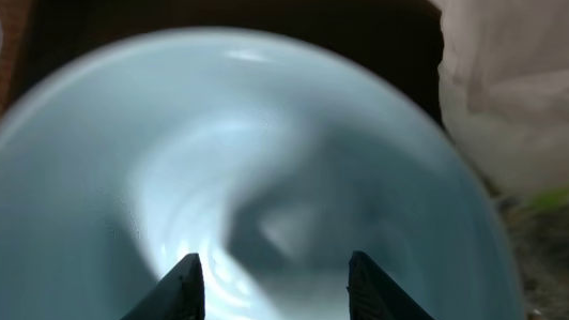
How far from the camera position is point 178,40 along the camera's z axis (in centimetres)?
12.1

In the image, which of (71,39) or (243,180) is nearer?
(243,180)

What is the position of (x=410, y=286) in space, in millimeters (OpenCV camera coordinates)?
(40, 41, 112)

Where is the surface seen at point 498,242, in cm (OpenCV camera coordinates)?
(6.3, 2.4, 10.1)

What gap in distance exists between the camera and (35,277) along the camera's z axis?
0.110m

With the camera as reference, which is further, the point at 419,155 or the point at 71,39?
the point at 71,39

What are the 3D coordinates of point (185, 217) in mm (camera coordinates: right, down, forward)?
(-38, 22, 134)

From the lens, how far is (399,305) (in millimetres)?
65

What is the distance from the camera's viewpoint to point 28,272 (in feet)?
0.359

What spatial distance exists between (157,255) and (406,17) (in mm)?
125

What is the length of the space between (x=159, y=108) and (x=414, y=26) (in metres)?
0.096

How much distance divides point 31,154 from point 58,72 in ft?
0.189

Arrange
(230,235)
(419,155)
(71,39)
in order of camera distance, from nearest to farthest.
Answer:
(419,155) < (230,235) < (71,39)

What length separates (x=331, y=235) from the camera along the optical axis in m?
0.120

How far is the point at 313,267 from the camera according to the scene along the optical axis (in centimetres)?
12.1

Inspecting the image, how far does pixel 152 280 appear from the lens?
12.9 centimetres

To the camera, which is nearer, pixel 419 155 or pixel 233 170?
pixel 419 155

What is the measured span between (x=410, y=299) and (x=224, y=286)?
78mm

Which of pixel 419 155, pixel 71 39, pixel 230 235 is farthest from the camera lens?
pixel 71 39

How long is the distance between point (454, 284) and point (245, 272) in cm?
6.9

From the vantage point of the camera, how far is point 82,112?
0.126 m

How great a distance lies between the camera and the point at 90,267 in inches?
4.79

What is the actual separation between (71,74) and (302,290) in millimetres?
111
